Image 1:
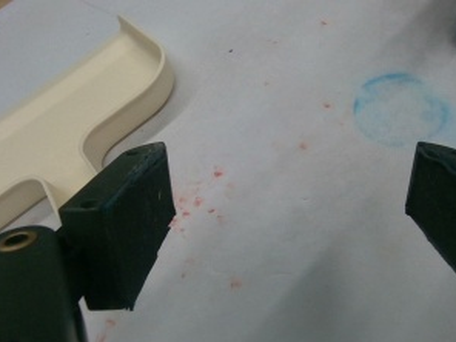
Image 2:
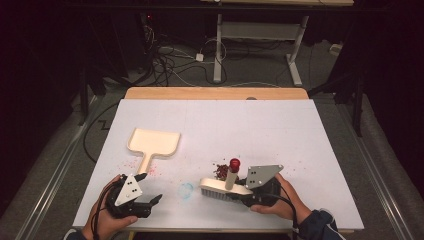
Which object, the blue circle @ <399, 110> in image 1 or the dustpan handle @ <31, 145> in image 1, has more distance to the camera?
the dustpan handle

